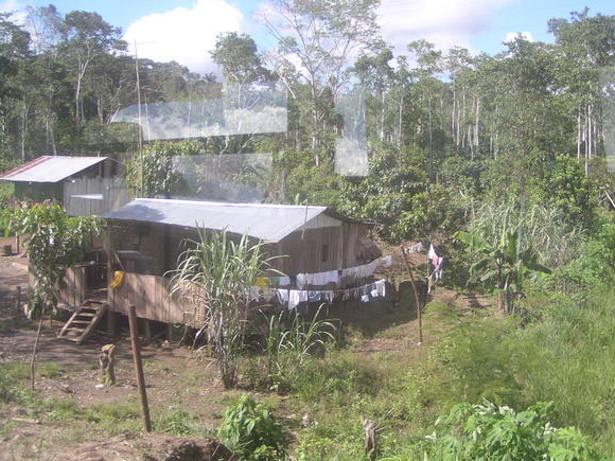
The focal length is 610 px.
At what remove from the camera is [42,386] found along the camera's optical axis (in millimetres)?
7275

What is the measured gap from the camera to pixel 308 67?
13480mm

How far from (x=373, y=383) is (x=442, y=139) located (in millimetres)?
11875

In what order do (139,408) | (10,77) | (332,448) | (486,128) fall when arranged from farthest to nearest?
(486,128), (10,77), (139,408), (332,448)

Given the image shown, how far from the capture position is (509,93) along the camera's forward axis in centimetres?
1654

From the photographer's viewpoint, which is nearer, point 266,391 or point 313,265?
point 266,391

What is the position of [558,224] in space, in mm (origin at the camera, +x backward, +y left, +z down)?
(-12180, -5001, -127)

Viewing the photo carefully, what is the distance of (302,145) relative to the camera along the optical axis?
12846mm

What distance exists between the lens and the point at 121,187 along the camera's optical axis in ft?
40.2

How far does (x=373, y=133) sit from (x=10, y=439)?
1132cm

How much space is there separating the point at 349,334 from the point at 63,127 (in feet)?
19.3

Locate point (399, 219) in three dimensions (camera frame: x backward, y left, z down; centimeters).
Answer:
(-1345, -202, -23)

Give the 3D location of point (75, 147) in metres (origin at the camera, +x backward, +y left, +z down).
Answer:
(-10.42, 3.96, -1.41)

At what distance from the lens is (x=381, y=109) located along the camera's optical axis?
48.1 feet

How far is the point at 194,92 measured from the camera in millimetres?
12692

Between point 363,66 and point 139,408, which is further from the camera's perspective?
point 363,66

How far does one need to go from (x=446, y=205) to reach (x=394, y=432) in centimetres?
856

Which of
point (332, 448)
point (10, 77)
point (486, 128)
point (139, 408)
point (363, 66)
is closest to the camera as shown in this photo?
point (332, 448)

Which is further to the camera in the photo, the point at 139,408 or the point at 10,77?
the point at 10,77

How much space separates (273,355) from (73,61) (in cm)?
576

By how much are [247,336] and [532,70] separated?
12.3 meters

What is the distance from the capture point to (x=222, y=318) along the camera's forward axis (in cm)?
753

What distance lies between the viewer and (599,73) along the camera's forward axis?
57.5 feet
